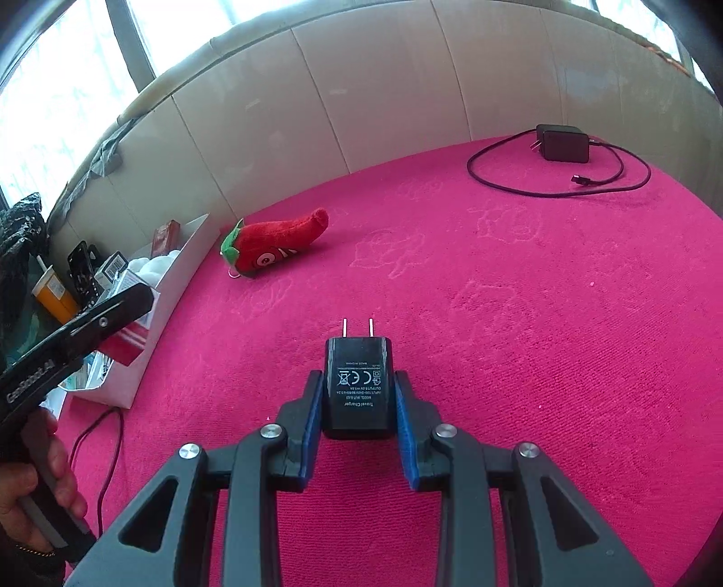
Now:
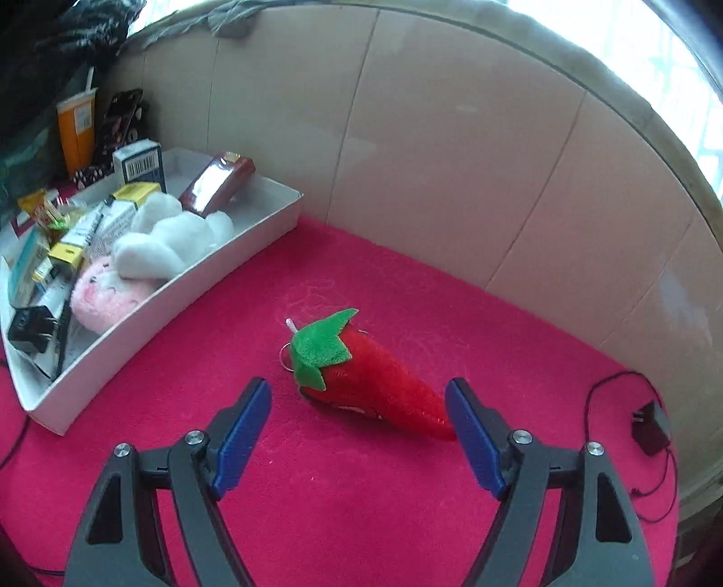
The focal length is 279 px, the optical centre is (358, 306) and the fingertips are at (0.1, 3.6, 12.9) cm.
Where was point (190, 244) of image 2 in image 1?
[161, 266]
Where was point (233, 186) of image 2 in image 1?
[174, 239]
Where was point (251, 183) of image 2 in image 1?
[182, 232]
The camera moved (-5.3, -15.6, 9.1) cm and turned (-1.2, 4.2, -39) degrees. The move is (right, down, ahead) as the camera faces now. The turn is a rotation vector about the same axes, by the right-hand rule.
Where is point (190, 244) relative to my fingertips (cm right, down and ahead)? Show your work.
In image 1: (161, 266)
Lens distortion: too large to triangulate
Depth ~ 16.5 cm
Right of the camera ~ -11.6 cm
Down from the camera ~ -4.3 cm
Offset = (right, down, depth) - fingertips = (-11.6, -4.3, 16.5) - (0.1, 3.6, 12.9) = (-11.7, -7.9, 3.6) cm
Is that point where the fingertips would close? no
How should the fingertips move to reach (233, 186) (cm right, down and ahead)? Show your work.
In image 1: (174, 239)
Lens distortion: too large to triangulate
Depth ~ 25.1 cm
Right of the camera ~ -13.0 cm
Down from the camera ~ -12.5 cm
Offset = (right, down, depth) - fingertips = (-13.0, -12.5, 25.1) - (0.1, 3.6, 12.9) = (-13.1, -16.1, 12.2) cm
Is that point where the fingertips would close? no
